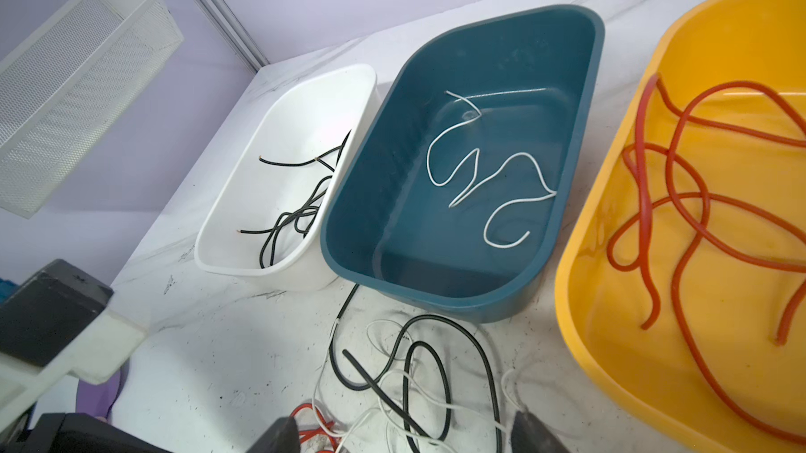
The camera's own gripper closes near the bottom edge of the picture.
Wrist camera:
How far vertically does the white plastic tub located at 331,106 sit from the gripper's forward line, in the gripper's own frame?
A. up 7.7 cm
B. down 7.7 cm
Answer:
A
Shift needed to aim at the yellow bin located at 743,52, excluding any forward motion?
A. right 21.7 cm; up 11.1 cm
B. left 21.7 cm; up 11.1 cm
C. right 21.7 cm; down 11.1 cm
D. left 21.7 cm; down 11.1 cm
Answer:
A
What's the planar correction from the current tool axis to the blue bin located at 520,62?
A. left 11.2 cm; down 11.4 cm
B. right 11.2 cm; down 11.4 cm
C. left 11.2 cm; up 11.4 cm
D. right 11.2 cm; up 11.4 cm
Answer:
D
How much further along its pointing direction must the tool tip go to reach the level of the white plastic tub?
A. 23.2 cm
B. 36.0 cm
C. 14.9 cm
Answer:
B
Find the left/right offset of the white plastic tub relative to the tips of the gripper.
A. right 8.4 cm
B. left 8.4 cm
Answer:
B
